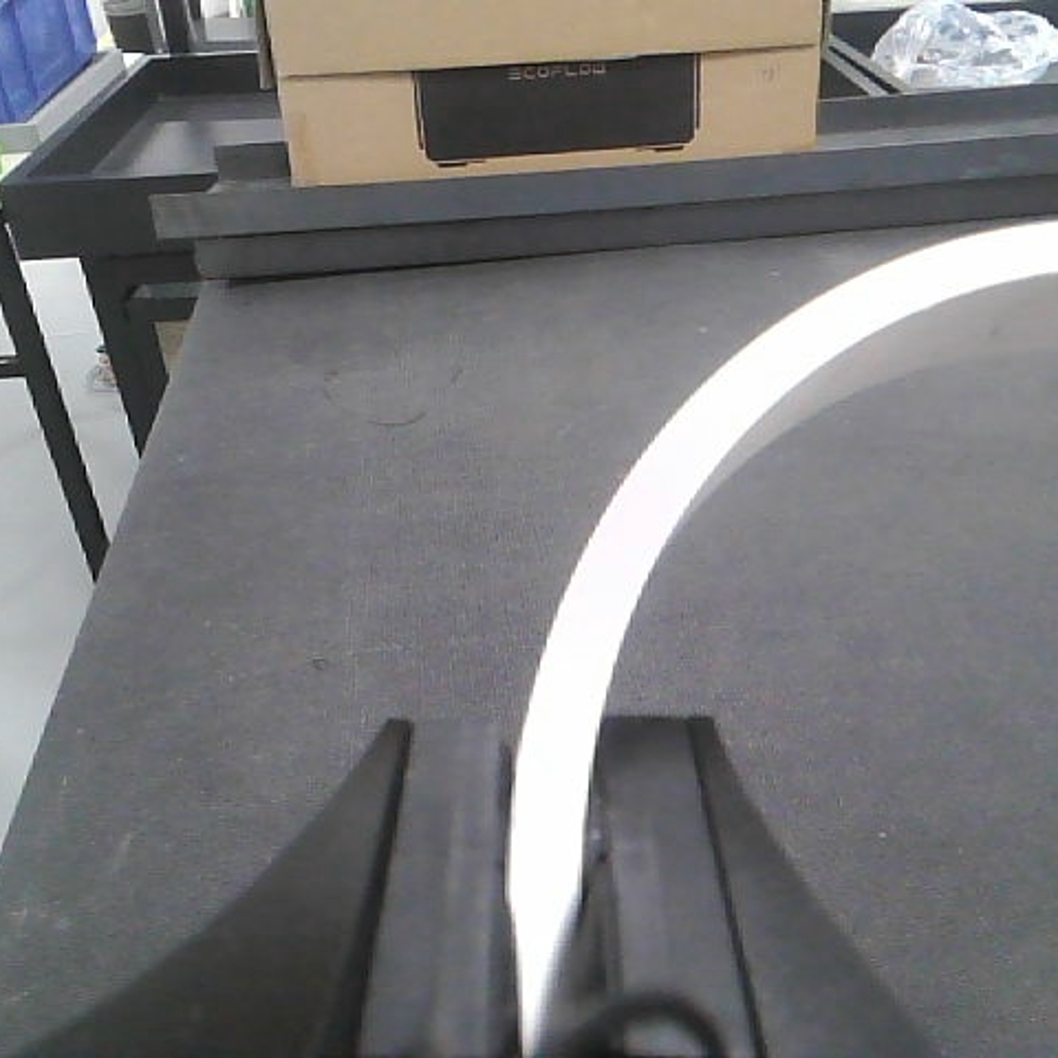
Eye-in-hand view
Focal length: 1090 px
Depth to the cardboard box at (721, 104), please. 92.7 centimetres
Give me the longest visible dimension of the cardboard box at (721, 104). 44.9 centimetres
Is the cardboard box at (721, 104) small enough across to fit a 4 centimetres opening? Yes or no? No
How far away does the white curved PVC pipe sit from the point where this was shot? 12.3 centimetres
